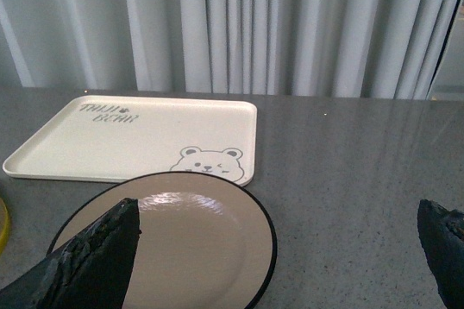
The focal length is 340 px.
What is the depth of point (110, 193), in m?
0.405
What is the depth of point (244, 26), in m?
0.674
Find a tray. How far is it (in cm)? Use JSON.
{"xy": [141, 138], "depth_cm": 58.7}
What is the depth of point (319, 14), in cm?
66.1
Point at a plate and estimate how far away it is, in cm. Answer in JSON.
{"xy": [201, 249], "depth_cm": 37.1}
